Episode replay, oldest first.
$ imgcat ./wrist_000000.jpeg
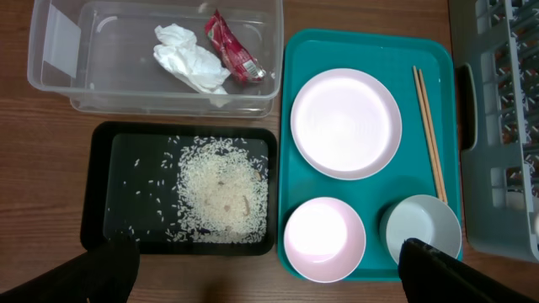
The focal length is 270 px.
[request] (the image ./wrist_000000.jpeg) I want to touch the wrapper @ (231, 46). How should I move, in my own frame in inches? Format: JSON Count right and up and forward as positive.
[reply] {"right_in": -2.5, "up_in": 1.3, "forward_in": 15.7}
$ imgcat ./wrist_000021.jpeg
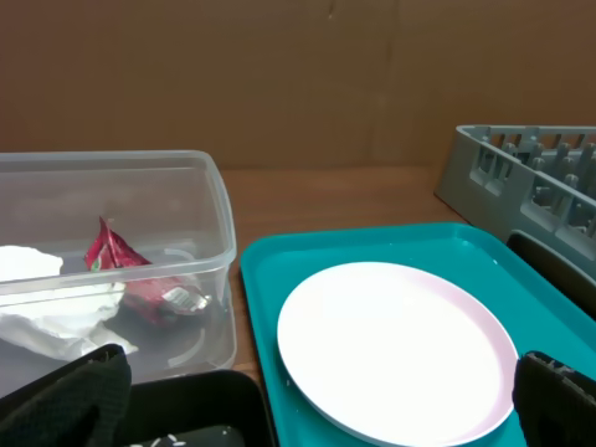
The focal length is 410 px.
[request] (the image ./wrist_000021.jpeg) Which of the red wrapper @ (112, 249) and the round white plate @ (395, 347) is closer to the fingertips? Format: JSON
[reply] {"answer": "round white plate"}
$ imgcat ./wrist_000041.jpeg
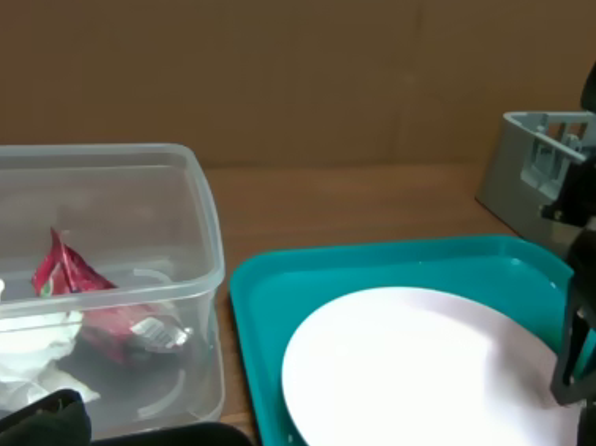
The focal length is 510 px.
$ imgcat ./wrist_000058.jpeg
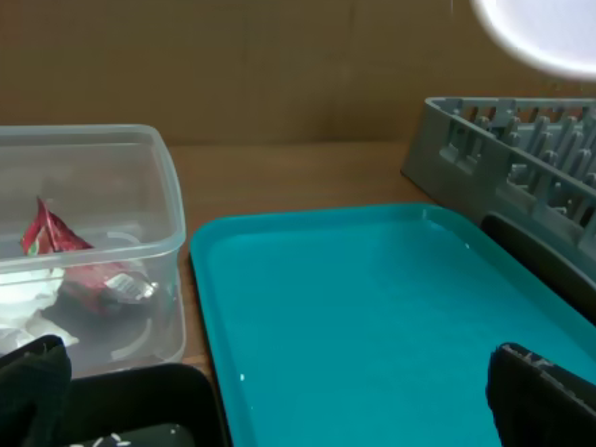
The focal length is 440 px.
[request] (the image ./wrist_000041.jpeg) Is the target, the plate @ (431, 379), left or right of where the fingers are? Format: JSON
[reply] {"answer": "right"}
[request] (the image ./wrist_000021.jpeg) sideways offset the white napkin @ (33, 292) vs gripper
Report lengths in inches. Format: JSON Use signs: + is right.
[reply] {"right_in": -5.9}
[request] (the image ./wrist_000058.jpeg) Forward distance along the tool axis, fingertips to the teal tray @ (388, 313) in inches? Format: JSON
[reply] {"answer_in": 8.3}
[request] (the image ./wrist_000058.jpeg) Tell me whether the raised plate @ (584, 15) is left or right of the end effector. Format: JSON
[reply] {"answer": "right"}
